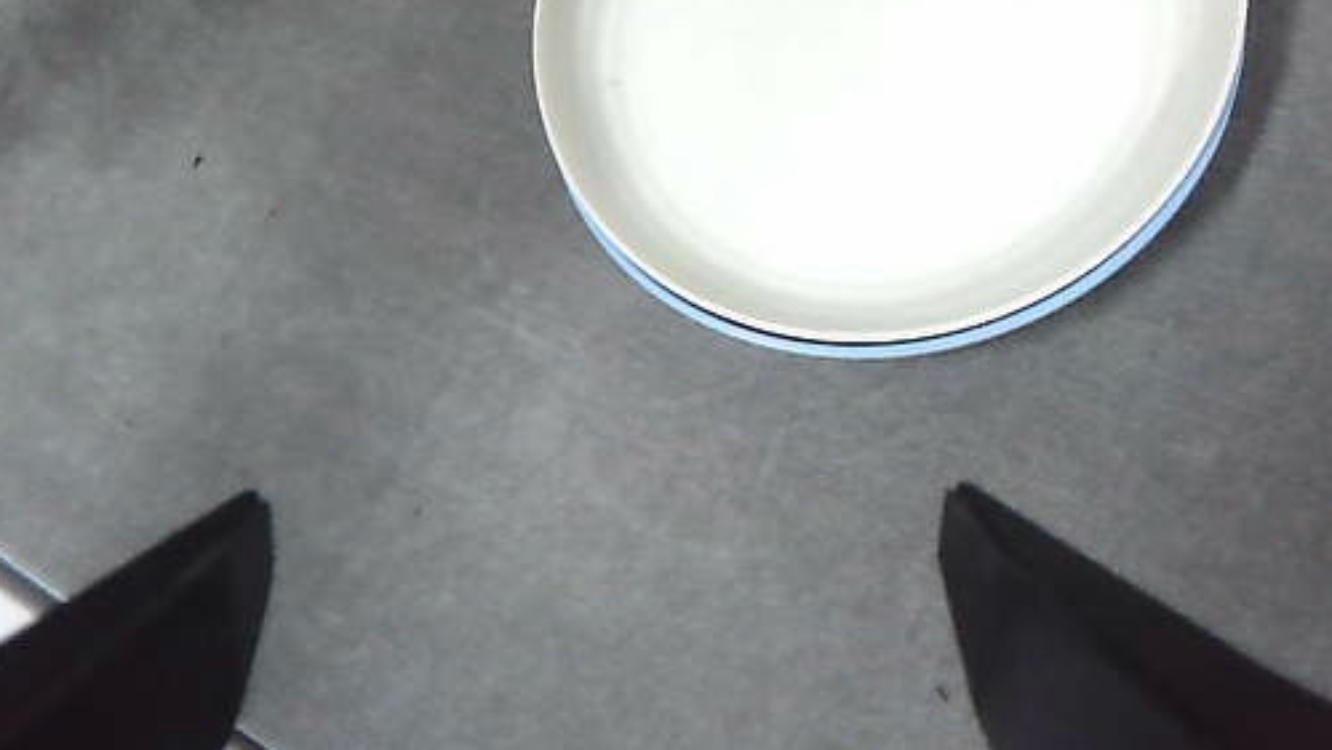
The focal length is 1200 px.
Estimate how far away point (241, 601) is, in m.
0.113
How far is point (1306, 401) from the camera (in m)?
0.308
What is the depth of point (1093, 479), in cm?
31.8
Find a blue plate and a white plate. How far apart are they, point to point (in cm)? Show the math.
Blue plate: pixel (671, 300), depth ≈ 35.7 cm
White plate: pixel (895, 4), depth ≈ 37.9 cm
Gap across the image ≈ 11.7 cm
Depth gap = 37.9 - 35.7 = 2.2 cm
Total distance = √(gap across the image² + depth gap²) = √(11.7² + 2.2²) = 11.9 cm
